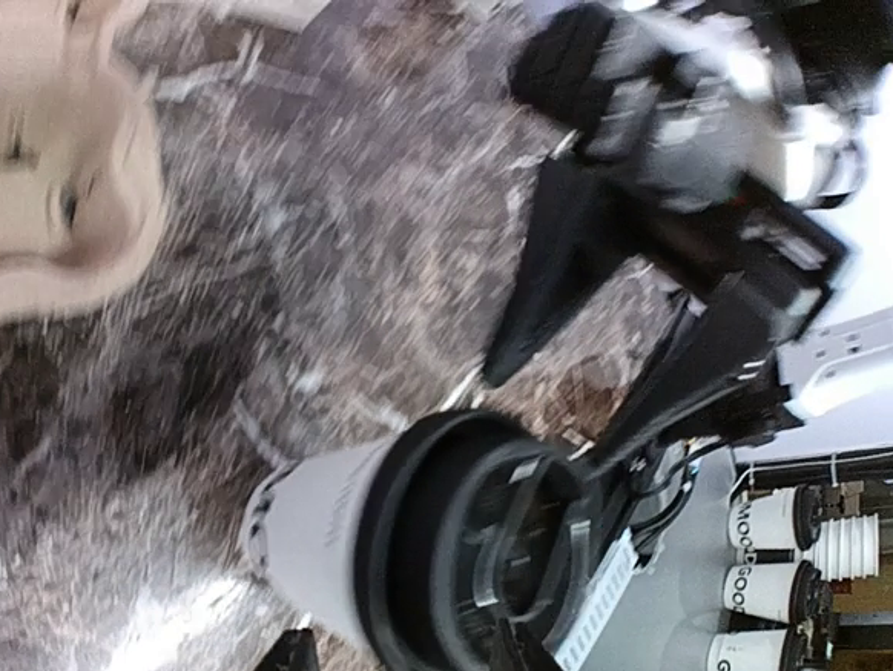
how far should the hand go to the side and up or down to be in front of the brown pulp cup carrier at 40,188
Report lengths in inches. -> 5.8 to the left and 3.3 up
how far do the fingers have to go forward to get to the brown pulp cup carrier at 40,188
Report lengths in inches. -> 4.9
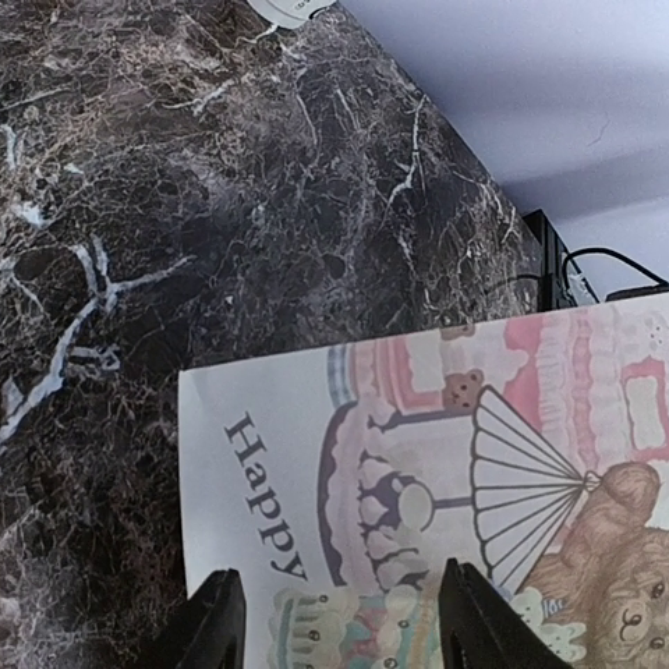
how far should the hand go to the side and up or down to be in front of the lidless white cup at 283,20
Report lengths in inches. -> 1.6 to the left and 7.2 up
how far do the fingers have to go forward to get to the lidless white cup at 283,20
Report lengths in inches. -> 12.5
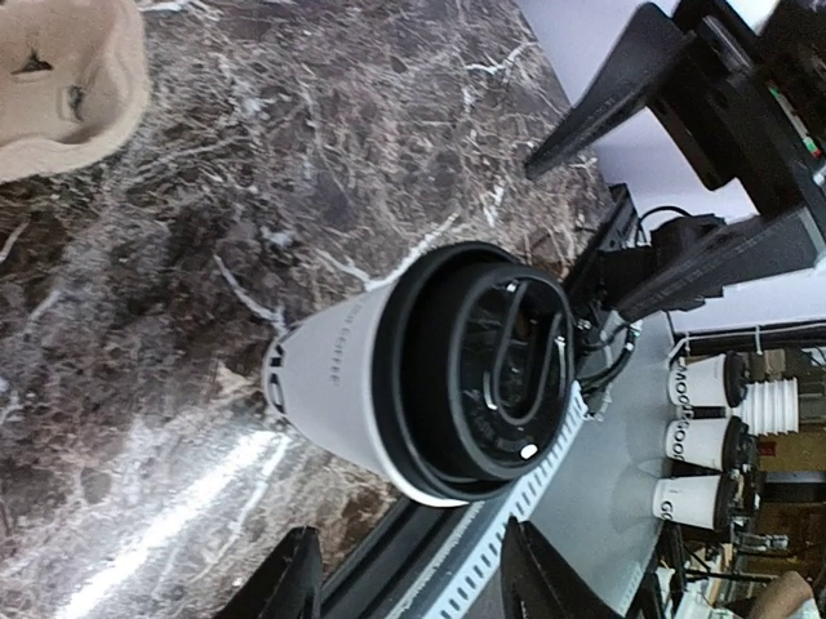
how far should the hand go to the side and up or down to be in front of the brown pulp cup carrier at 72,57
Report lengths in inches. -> 6.5 to the left and 5.5 up
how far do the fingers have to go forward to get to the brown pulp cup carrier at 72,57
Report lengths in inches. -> 4.9
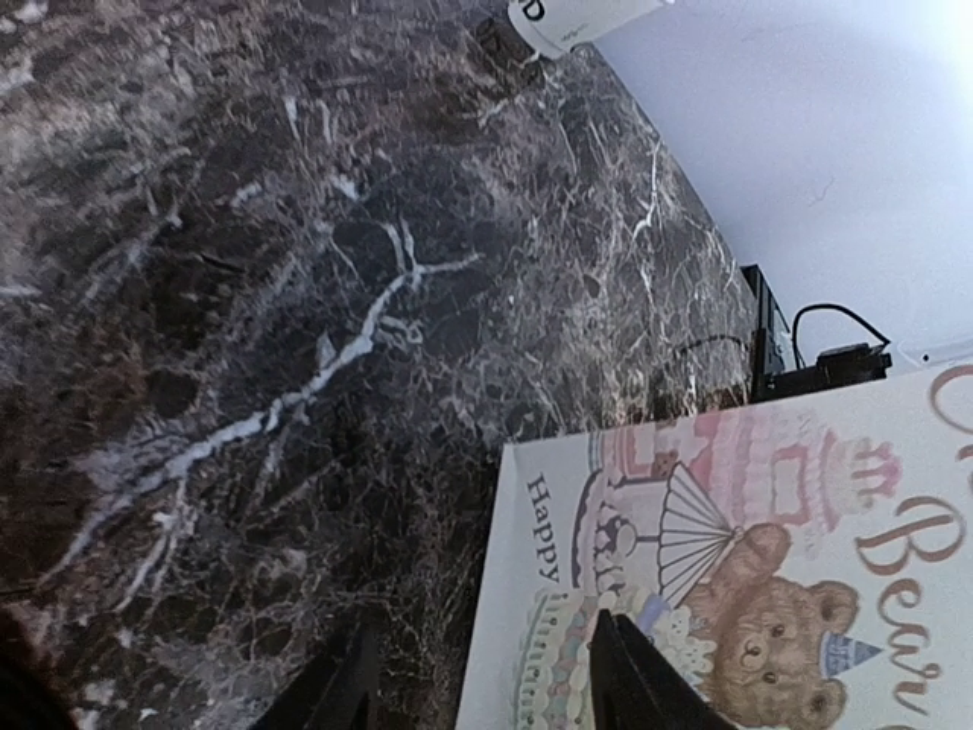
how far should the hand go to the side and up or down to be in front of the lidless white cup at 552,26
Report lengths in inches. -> 2.2 to the right and 7.3 up
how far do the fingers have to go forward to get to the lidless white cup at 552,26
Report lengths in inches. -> 13.7
